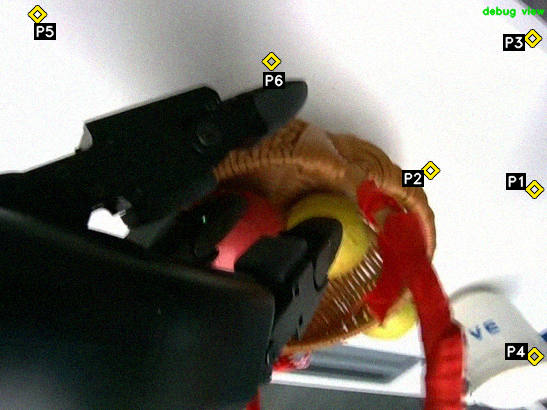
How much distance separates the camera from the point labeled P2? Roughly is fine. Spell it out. Twenty-nine centimetres
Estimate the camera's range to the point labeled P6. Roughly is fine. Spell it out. Twenty-one centimetres
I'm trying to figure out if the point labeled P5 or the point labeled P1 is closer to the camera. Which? The point labeled P5
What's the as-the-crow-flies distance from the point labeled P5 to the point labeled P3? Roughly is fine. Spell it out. Thirty-one centimetres
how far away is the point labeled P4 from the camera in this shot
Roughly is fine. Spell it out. Thirty-two centimetres
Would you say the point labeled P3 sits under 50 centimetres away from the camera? Yes
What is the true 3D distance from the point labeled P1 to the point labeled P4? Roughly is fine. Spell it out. Sixteen centimetres
